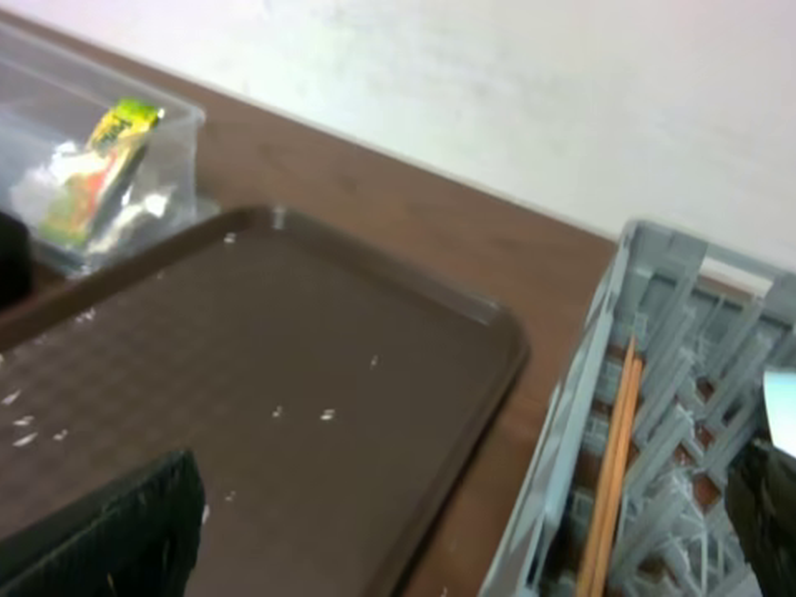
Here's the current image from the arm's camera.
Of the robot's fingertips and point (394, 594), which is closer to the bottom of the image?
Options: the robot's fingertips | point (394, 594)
point (394, 594)
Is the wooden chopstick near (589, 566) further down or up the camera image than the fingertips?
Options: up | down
down
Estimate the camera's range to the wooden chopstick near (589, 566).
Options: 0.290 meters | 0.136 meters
0.290 meters
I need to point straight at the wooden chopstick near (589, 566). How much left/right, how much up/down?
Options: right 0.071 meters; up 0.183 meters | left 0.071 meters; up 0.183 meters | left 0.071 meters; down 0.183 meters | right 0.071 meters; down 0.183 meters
right 0.071 meters; down 0.183 meters
